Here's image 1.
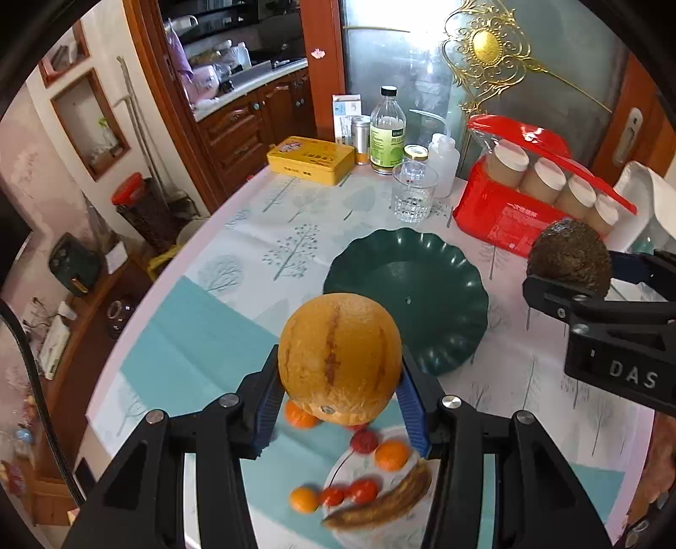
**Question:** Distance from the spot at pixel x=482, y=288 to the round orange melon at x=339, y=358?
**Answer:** 33.8 centimetres.

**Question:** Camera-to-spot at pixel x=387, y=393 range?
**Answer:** 9.3 centimetres.

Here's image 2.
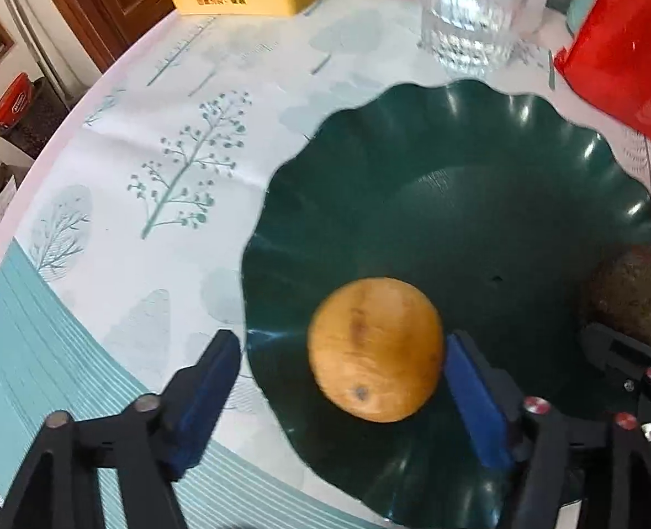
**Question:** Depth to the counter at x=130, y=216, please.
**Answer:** 20.6 centimetres.

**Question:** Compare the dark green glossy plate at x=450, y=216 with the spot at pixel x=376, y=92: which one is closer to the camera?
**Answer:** The dark green glossy plate at x=450, y=216.

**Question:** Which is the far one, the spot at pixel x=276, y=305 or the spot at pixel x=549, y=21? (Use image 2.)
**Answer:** The spot at pixel x=549, y=21.

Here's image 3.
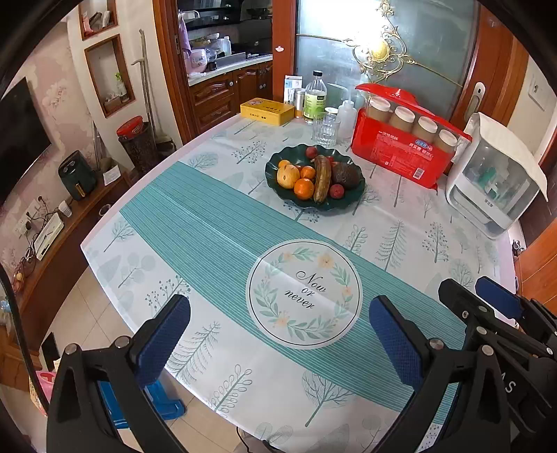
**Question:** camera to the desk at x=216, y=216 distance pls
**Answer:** 44.4 centimetres.

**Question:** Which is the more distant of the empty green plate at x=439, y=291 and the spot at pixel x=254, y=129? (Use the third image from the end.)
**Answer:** The spot at pixel x=254, y=129.

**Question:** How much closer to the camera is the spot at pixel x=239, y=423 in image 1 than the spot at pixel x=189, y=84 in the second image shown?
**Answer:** 17.8 centimetres.

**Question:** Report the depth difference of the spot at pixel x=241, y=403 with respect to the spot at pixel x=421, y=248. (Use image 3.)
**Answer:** -15.4 centimetres.

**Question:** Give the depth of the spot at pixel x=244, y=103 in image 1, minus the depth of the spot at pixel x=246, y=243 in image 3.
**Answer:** 71.4 centimetres.

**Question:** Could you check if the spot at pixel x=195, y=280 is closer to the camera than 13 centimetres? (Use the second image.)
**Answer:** No.

